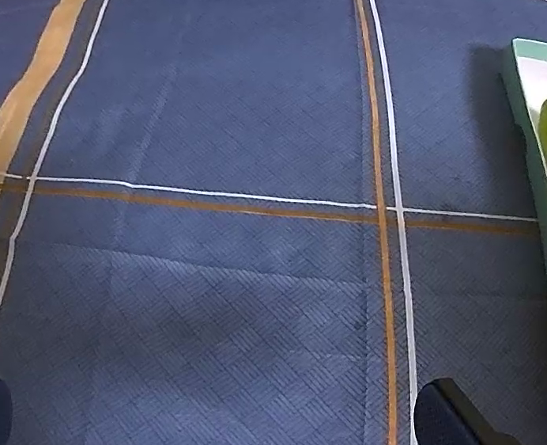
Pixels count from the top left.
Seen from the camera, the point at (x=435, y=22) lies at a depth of 31.8 cm.
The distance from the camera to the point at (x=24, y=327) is 20.8 cm.
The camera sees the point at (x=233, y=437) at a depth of 18.6 cm.
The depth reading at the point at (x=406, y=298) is 21.8 cm.
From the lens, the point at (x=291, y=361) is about 20.3 cm away.
